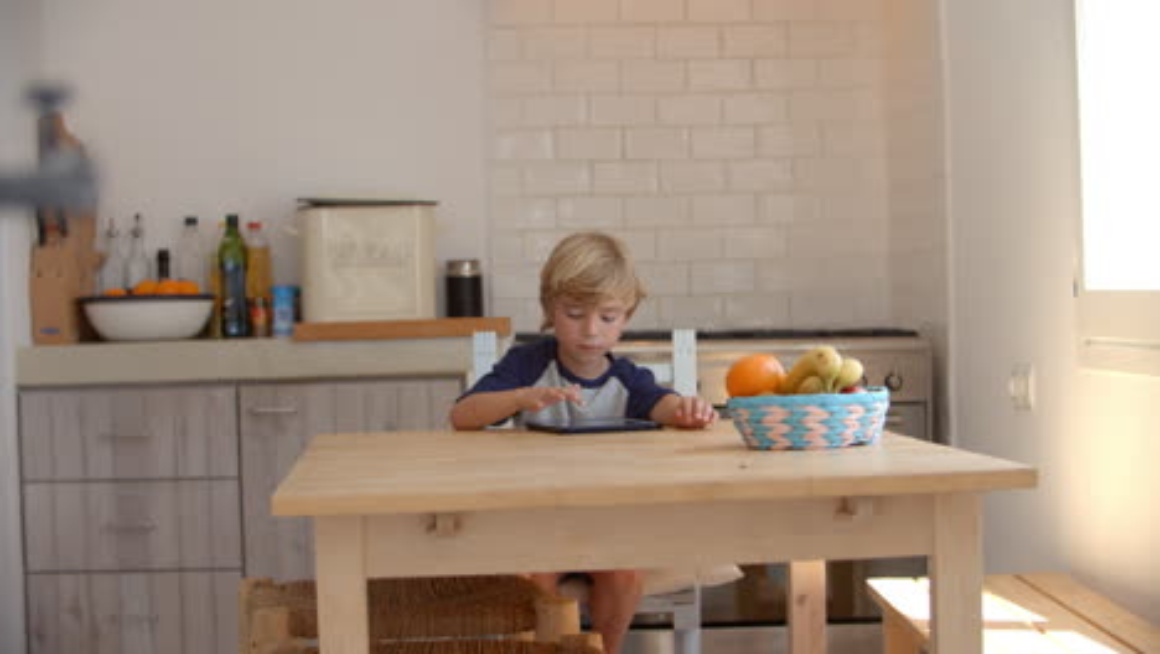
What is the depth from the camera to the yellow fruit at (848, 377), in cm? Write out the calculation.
Edges: (848, 357), (848, 392)
True size across the view ≈ 5.1 cm
Apparent size = 392 - 357 = 35 px
Focal length ≈ 1450 px
Depth = focal length * true size / apparent size = 1450 * 5.1 / 35 = 211.3 cm
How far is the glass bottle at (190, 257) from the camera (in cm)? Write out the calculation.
Edges: (192, 215), (190, 281)
True size across the view ≈ 21.0 cm
Apparent size = sqrt((192 - 190)^2 + (281 - 215)^2) = 66 px
Depth = focal length * true size / apparent size = 1450 * 21.0 / 66 = 461.4 cm
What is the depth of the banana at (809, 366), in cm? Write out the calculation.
Edges: (831, 346), (794, 393)
True size across the view ≈ 8.8 cm
Apparent size = sqrt((831 - 794)^2 + (393 - 346)^2) = 60 px
Depth = focal length * true size / apparent size = 1450 * 8.8 / 60 = 212.7 cm
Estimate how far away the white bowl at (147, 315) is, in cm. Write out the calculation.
Edges: (81, 310), (213, 308)
True size across the view ≈ 38.1 cm
Apparent size = sqrt((213 - 81)^2 + (310 - 308)^2) = 132 px
Depth = focal length * true size / apparent size = 1450 * 38.1 / 132 = 418.5 cm
